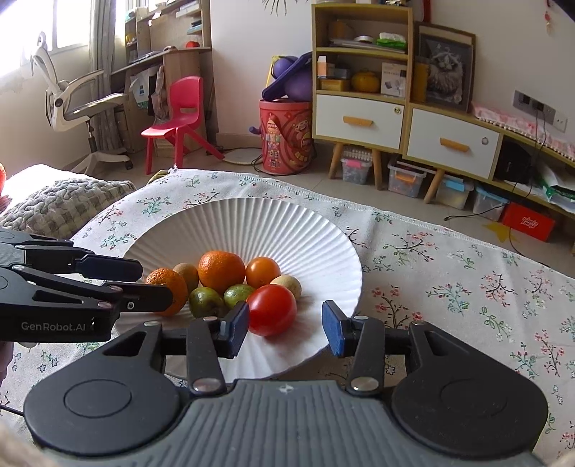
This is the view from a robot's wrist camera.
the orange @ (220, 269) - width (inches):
1.5
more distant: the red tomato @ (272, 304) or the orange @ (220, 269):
orange
